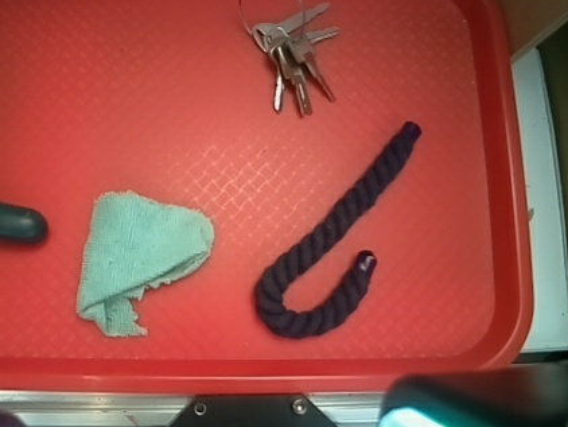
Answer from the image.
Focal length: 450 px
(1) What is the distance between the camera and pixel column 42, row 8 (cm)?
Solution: That's 29.7cm.
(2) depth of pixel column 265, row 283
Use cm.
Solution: That's 27.7cm.
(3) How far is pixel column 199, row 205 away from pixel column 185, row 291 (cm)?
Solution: Close to 5.6cm.
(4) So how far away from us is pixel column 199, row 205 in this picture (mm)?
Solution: Approximately 286mm.
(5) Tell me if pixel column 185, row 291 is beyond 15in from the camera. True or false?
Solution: False
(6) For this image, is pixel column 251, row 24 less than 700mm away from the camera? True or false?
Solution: True
